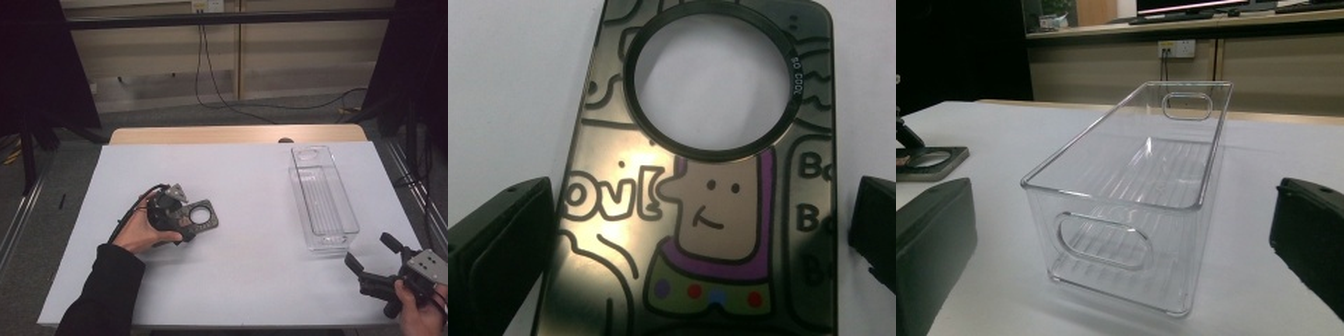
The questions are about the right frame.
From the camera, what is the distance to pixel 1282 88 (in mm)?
1418

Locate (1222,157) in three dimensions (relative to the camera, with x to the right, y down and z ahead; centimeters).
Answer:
(11.0, -1.1, 33.8)

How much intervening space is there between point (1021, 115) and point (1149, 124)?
0.262m

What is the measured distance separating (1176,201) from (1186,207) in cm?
13.6

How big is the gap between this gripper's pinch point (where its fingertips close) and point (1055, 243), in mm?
90

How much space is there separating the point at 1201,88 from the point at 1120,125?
11.4 cm

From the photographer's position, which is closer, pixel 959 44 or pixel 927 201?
pixel 927 201

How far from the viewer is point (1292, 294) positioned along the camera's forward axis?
0.603 ft

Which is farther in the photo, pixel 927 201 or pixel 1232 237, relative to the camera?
pixel 1232 237

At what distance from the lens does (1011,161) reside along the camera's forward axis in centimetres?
36.9

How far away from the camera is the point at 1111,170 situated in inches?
11.45

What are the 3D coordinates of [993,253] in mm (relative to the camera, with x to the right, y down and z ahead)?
(-97, 65, 226)

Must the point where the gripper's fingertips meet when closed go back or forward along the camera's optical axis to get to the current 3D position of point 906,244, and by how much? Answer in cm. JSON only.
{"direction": "back", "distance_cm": 5.6}

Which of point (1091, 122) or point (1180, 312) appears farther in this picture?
point (1091, 122)

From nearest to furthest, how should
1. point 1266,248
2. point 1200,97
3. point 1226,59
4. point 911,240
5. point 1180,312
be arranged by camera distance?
point 911,240
point 1180,312
point 1266,248
point 1200,97
point 1226,59

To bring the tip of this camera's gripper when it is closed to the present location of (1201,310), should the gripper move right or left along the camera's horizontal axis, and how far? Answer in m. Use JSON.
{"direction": "right", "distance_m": 0.047}

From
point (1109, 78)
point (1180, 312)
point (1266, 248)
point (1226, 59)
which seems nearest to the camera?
point (1180, 312)

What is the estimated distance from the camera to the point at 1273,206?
0.850ft

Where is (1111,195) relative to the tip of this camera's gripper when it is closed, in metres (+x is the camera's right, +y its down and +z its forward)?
(-0.008, 0.019, 0.174)

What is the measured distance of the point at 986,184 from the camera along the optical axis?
322 millimetres

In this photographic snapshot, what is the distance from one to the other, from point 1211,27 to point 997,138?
1.097 m

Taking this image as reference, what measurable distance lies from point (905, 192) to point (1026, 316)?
0.777 ft

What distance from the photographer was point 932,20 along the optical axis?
55.57 inches

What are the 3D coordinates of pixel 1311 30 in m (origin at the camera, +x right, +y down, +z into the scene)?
(0.621, -0.451, 1.043)

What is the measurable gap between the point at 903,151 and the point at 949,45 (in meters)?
1.352

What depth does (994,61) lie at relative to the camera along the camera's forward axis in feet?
4.744

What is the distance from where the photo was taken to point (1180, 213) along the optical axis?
138mm
